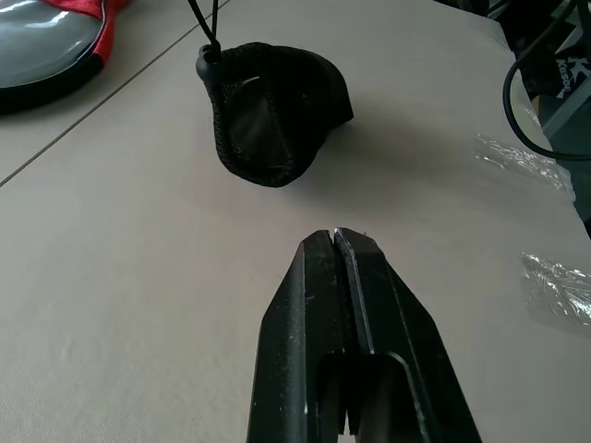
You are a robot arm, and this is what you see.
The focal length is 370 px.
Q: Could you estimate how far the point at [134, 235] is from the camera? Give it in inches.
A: It's 8 inches away.
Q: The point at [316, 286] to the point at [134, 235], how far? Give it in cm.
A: My estimate is 16 centimeters.
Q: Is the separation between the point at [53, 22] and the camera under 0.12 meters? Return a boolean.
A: false
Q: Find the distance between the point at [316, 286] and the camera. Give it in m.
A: 0.07 meters or so.
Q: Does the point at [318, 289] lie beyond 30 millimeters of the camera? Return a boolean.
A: true
